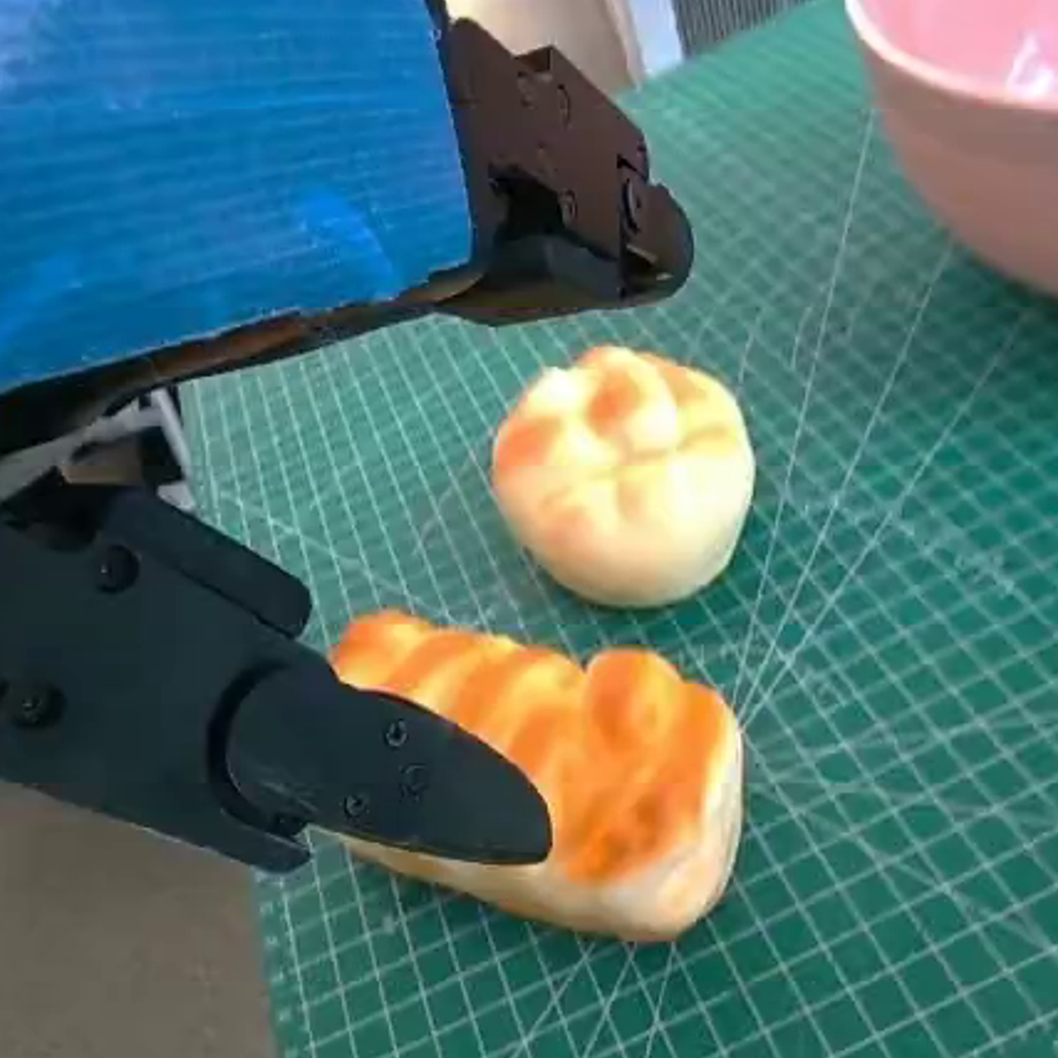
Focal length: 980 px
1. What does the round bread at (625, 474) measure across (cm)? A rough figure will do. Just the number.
7
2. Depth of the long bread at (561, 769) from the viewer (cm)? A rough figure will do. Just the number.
20
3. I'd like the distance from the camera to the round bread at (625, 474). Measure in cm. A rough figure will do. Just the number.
26
